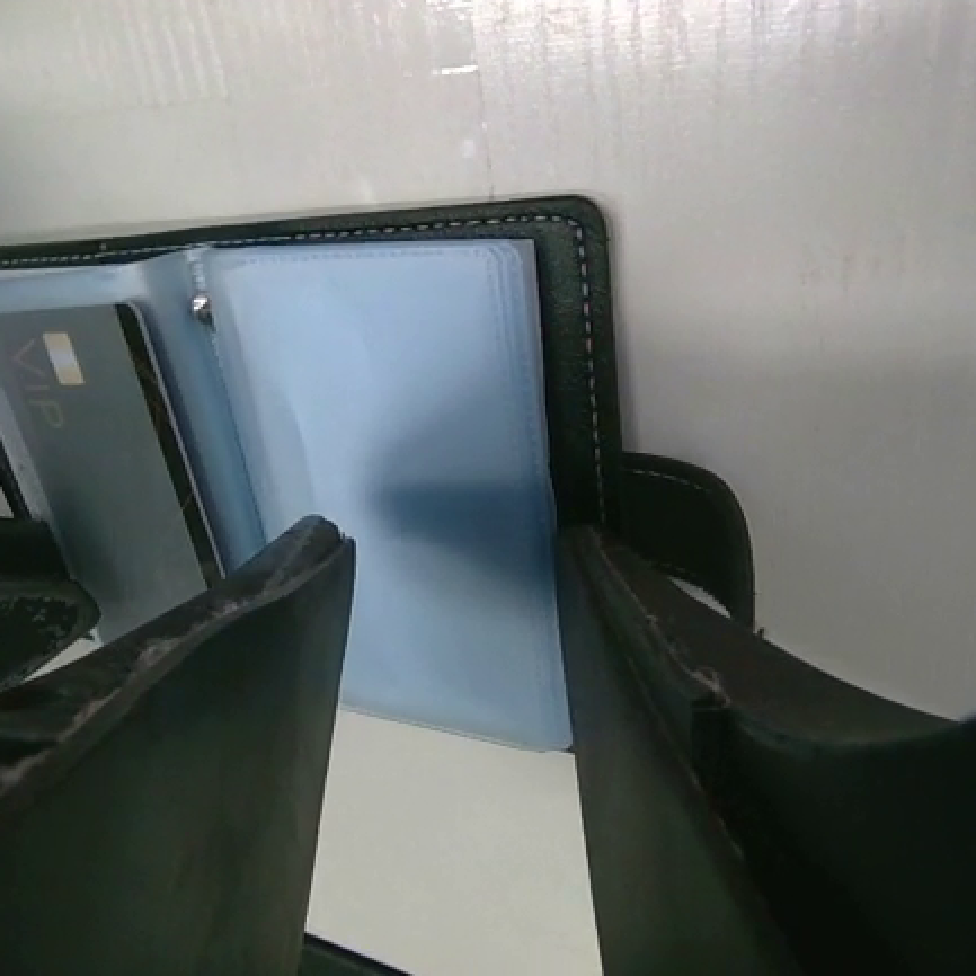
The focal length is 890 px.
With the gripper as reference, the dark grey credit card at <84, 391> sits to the left.
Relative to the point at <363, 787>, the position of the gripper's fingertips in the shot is higher.
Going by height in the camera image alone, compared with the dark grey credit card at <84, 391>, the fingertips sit lower.
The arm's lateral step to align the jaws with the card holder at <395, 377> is 1.0 cm to the left.
